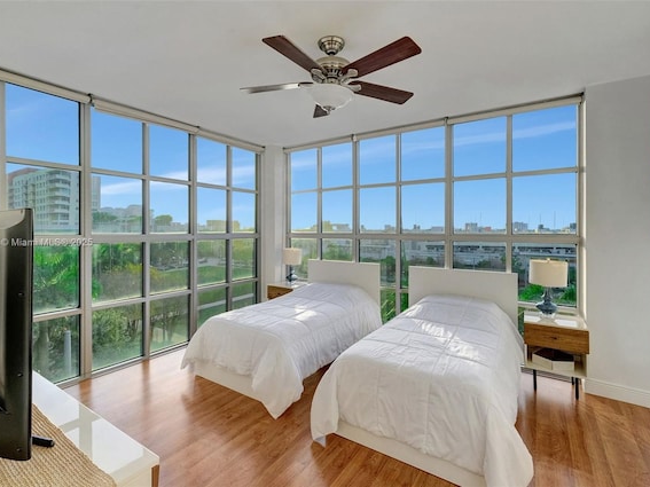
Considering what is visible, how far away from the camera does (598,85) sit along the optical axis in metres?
3.09

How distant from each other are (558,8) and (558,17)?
11 cm

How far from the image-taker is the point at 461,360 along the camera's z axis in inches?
86.3

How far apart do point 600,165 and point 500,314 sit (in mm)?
1635

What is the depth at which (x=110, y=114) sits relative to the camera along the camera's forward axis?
132 inches

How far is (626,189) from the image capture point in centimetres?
300

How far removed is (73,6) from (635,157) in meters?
4.42

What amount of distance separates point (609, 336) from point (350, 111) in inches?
132

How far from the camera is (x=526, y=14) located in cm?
210

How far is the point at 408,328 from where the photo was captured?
9.26 ft

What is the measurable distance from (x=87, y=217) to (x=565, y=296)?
503 cm

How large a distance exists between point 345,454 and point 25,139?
3.79 meters

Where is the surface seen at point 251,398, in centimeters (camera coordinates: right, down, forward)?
(-67, 140, 293)

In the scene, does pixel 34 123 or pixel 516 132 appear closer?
pixel 34 123

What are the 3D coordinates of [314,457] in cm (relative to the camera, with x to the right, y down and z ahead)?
(-7, 143, 219)

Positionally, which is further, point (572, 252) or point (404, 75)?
point (572, 252)

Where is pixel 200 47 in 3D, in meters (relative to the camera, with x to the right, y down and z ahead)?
(-0.93, -1.45, 2.39)

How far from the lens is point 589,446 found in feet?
7.78

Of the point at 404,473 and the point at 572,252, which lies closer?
the point at 404,473

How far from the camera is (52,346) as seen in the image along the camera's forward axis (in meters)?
3.03

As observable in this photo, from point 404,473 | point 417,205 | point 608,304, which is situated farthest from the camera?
point 417,205

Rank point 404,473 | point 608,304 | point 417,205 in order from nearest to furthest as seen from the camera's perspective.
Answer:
point 404,473
point 608,304
point 417,205

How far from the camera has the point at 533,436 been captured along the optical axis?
2.48 m
